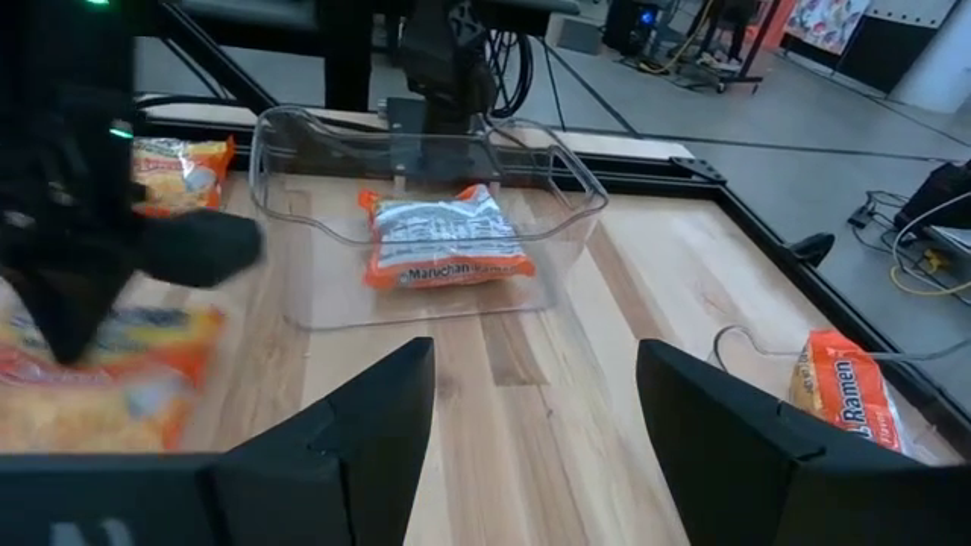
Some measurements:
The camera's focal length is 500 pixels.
Q1. Please estimate the fingertips' distance from the orange packet @ (838, 387). I need it in m.
A1. 0.200 meters

